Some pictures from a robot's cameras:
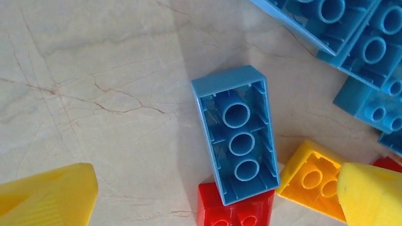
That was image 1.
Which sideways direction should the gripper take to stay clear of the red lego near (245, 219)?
left
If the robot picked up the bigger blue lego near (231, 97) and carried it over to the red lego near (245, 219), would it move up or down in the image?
down
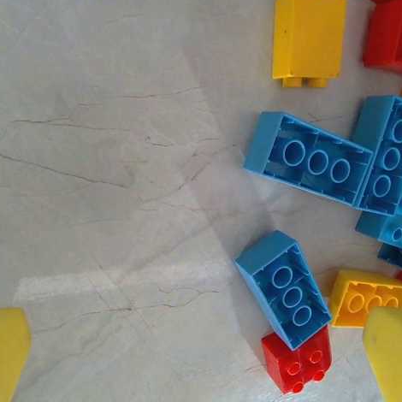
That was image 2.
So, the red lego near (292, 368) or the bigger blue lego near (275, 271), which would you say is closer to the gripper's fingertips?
the bigger blue lego
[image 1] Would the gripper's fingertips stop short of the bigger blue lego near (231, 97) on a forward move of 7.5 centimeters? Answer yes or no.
no
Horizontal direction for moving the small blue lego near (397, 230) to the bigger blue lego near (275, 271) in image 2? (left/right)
left
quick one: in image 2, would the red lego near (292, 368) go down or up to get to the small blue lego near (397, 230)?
up
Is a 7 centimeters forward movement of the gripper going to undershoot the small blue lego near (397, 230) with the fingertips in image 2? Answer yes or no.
yes
